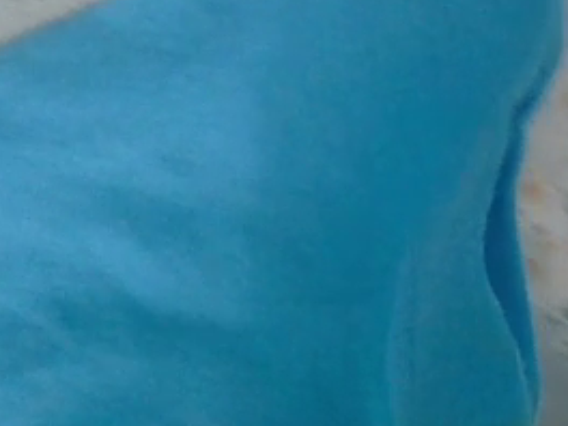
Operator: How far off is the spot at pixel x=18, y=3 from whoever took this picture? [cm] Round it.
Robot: 14 cm.
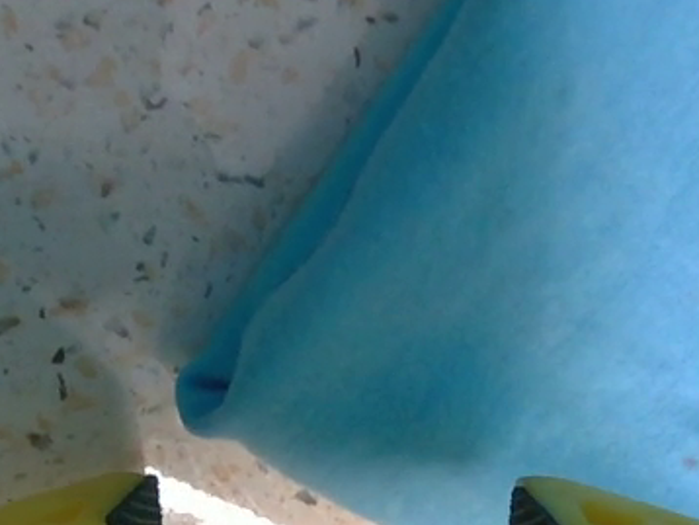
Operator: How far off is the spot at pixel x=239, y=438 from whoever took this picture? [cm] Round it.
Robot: 10 cm.
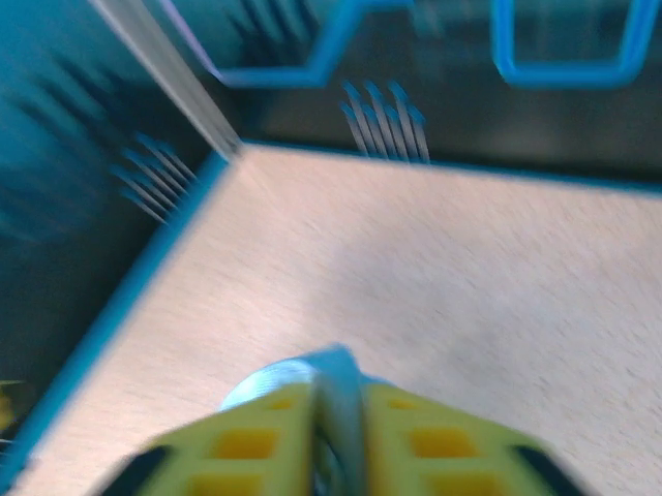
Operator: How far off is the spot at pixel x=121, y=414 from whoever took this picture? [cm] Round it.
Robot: 58 cm.
